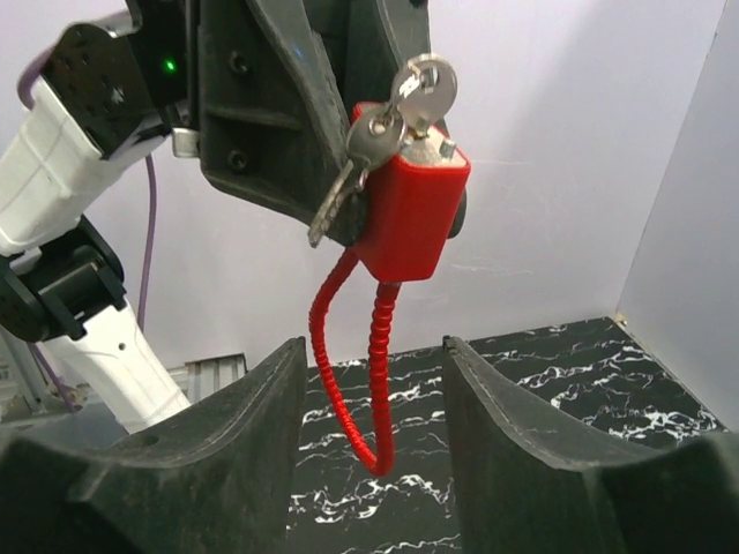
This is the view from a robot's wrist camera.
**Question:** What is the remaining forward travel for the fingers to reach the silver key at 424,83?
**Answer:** 14 millimetres

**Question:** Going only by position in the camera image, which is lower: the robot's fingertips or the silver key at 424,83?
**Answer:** the robot's fingertips

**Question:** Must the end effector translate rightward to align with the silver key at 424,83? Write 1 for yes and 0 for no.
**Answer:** 1

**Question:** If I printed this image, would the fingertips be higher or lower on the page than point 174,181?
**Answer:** lower

